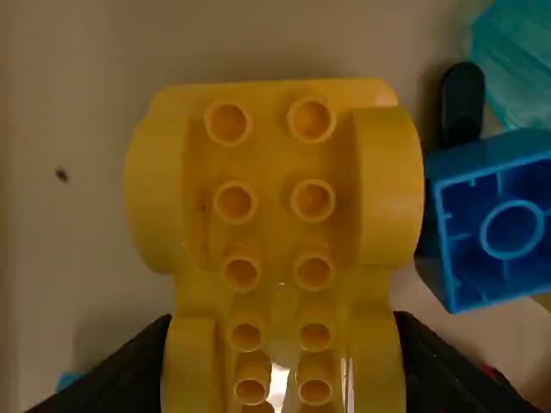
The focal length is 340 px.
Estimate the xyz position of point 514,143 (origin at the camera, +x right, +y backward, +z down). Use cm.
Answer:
(5.2, -7.5, -1.5)

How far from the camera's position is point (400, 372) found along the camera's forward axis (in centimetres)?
6.6

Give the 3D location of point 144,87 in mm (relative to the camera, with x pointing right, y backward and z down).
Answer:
(-37, -89, -32)

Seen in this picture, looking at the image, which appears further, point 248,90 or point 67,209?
point 67,209

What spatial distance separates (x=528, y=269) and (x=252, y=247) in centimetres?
6.1

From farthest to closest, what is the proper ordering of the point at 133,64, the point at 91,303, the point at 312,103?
the point at 91,303 > the point at 133,64 > the point at 312,103

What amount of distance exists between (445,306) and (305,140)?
50 millimetres

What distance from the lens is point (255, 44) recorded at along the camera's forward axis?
8.5 centimetres

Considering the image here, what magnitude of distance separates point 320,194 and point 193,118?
3.0 cm

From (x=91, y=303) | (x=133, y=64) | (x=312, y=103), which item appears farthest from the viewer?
(x=91, y=303)

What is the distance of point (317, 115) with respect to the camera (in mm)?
64

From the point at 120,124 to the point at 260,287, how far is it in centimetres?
6.0

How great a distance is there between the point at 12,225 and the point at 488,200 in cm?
12.9

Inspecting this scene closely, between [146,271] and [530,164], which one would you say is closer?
[530,164]

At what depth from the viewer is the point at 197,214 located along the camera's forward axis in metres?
0.067

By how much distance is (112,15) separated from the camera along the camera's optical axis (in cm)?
8.3

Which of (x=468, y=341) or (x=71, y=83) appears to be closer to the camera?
(x=71, y=83)

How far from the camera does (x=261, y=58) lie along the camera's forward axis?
0.282ft

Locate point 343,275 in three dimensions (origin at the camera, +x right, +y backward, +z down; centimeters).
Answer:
(1.3, -7.3, 1.4)

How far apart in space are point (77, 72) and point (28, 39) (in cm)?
1.4

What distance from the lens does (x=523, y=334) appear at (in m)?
0.111

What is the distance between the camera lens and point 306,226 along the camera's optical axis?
69 millimetres

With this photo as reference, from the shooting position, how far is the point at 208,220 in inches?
2.77
